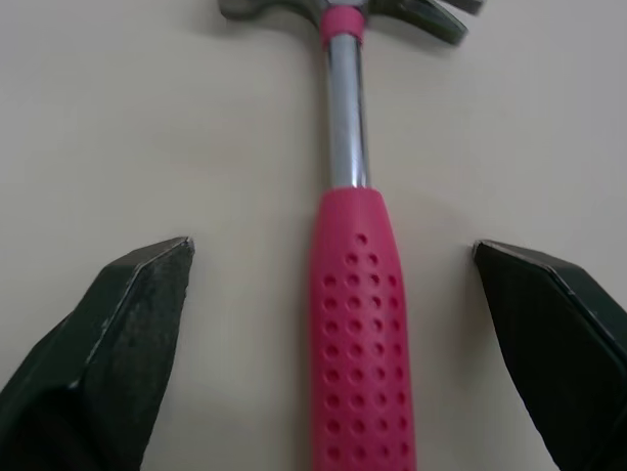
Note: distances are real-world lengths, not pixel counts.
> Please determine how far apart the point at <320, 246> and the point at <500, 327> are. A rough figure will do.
4 centimeters
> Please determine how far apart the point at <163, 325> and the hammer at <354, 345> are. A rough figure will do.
4 centimeters
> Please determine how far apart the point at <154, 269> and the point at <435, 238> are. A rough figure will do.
6 centimeters
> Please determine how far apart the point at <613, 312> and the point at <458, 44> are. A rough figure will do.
8 centimeters
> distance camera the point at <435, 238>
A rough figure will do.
10 centimeters
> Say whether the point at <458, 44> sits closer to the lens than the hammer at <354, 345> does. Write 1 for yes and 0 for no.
0
